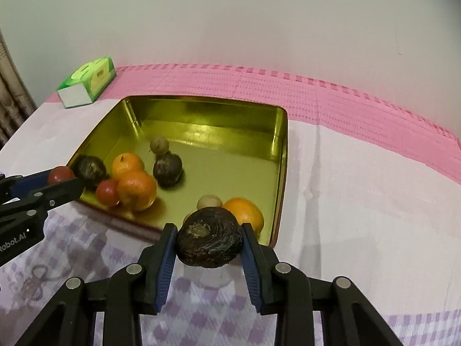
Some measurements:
**To approach the orange @ (136, 186) from the side facing the dark wrinkled fruit @ (209, 239), do I come in from the right or left, in the camera view?**
Right

**Using screen coordinates where y increases downward, is the dy needed to move a cursor from the dark wrinkled fruit @ (209, 239) to the orange @ (136, 186) positive or negative?**
Negative

**After swapping the orange @ (136, 186) with the dark wrinkled fruit @ (209, 239), is the dark wrinkled fruit @ (209, 239) on the left or right side of the orange @ (136, 186), as seen by the camera?**
Left

**Pulled directly away from the camera, would the dark wrinkled fruit @ (209, 239) lead the way ahead of the tomato @ (106, 191)?**
No

**If the lens is focused on the dark wrinkled fruit @ (209, 239), should I tell the photographer to turn the focus farther or nearer to sharpen the tomato @ (106, 191)?**
Farther

